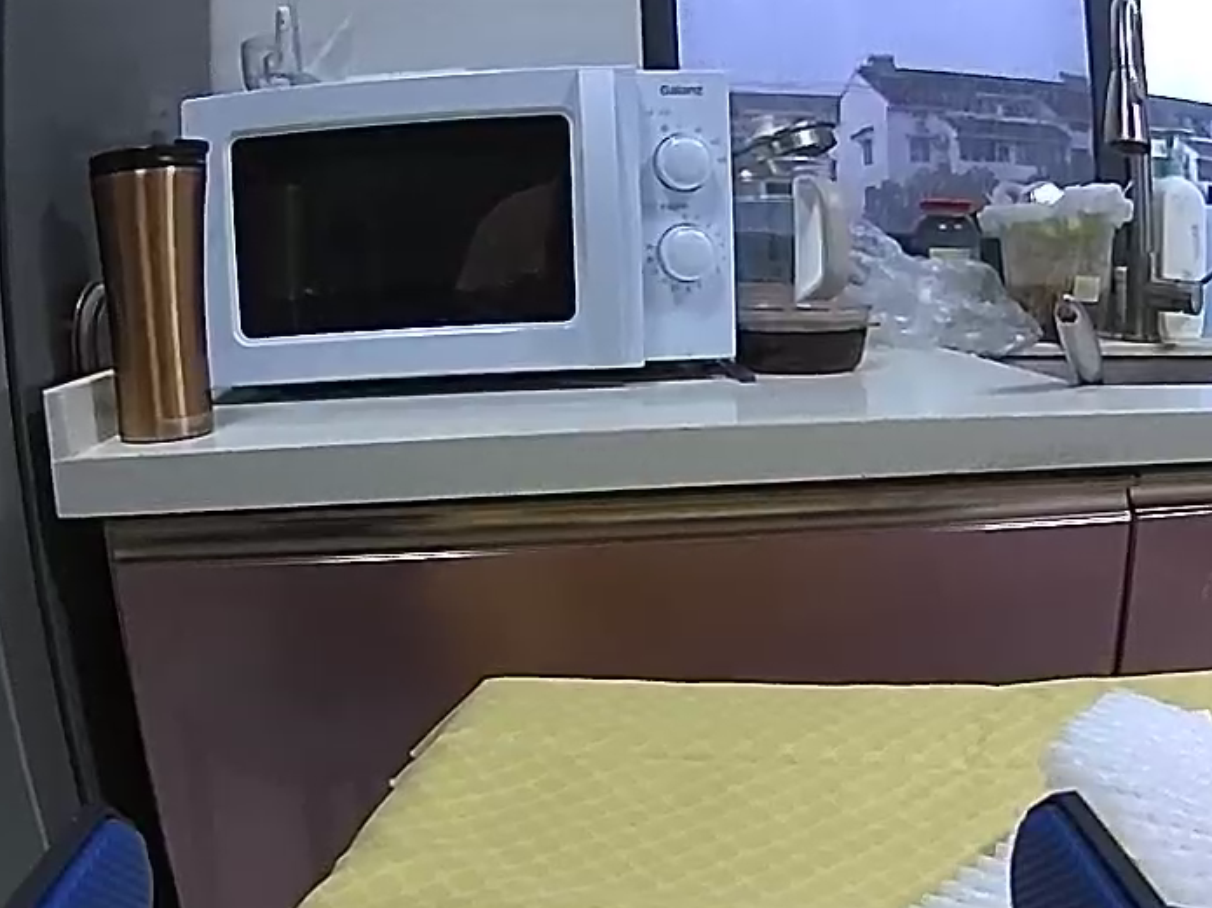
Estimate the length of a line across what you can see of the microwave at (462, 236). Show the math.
Real size ≈ 24.7 cm
Opposite edges: (452, 72), (471, 375)
Apparent size = sqrt((471 - 452)^2 + (375 - 72)^2) = 304 px
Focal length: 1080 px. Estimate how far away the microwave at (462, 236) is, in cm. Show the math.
Depth = focal length * real size / apparent size = 1080 * 24.7 / 304 = 87.8 cm
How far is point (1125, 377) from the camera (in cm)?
105.0
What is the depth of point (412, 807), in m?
0.384
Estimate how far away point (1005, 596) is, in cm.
72.8
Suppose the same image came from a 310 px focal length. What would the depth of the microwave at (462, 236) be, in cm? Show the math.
Depth = focal length * real size / apparent size = 310 * 24.7 / 304 = 25.2 cm
